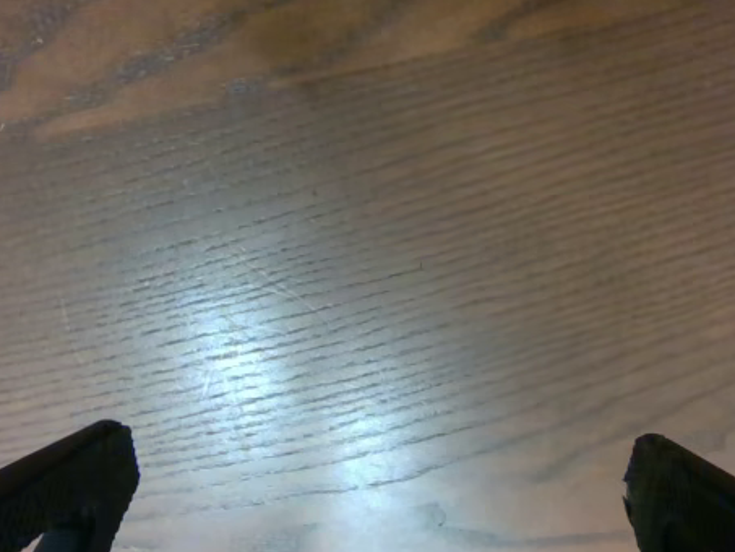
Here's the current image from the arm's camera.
Distance from camera to the surface at (427, 507) minus distance to the surface at (659, 158): what is it? A rough figure will do. Tell me briefly. -> 57 millimetres.
Say the depth of the surface at (171, 146). A rough figure will do. Answer in a sentence. -> That's 172 millimetres.
Find the distance between the surface at (41, 54) and the camera. A rough figure will do. Answer in a sentence. -> The surface at (41, 54) sits about 161 millimetres away.
So how far away from us is the surface at (461, 195) in this picture? A rough figure will do. Tell me briefly. -> About 180 millimetres from the camera.
Please estimate how far the surface at (390, 291) lies from the surface at (41, 54). A rough figure will do. Tell me briefly. -> Just about 134 millimetres.
Estimate the distance between the camera and the surface at (390, 291). A rough figure will do. Tell me briefly. -> Looks like 193 millimetres.
